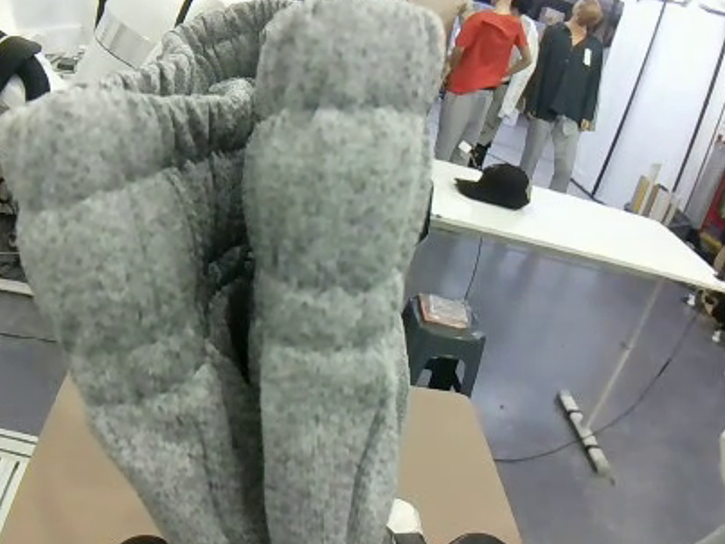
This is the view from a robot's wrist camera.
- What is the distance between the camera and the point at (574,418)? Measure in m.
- approximately 2.53 m
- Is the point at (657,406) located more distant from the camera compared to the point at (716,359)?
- no
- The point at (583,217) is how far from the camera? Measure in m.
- approximately 2.21 m
